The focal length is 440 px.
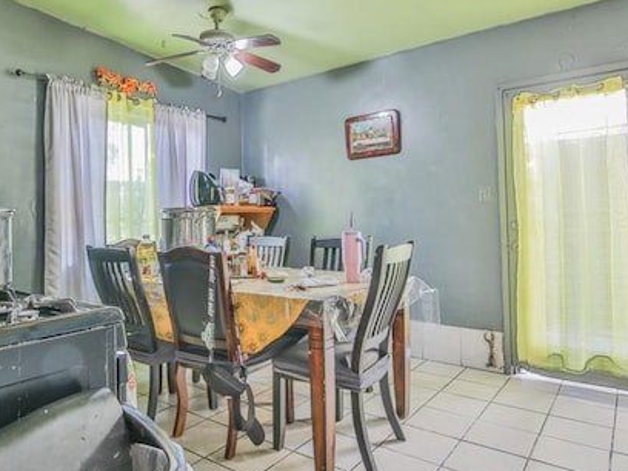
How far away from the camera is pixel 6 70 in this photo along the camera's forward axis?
8.06 feet

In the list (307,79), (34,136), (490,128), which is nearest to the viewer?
(34,136)

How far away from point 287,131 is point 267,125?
25 centimetres

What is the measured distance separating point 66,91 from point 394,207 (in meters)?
2.60

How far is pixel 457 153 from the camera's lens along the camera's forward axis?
3384 millimetres

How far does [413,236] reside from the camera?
3.59 metres

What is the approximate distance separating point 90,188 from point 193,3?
4.66ft

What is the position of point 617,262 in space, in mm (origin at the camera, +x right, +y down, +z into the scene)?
(1821, 155, 2906)

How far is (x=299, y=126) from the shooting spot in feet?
13.5

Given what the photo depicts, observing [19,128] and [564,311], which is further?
[564,311]

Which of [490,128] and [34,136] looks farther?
[490,128]

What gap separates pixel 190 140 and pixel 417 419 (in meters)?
2.77

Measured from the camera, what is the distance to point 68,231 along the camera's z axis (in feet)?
9.00

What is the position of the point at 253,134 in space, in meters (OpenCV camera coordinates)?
(-0.64, -1.04, 4.40)

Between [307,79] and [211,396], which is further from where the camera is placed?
[307,79]

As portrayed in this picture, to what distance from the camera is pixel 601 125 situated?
2926 mm

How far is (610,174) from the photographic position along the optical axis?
291 centimetres

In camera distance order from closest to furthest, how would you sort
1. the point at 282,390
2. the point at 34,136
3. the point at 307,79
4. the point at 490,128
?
the point at 282,390, the point at 34,136, the point at 490,128, the point at 307,79

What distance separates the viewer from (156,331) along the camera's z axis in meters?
2.25

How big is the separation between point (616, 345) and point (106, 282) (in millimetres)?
3036

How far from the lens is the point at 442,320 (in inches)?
137

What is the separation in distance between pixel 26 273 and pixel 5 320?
6.61 ft

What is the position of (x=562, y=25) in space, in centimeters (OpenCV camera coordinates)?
(161, -139, 302)
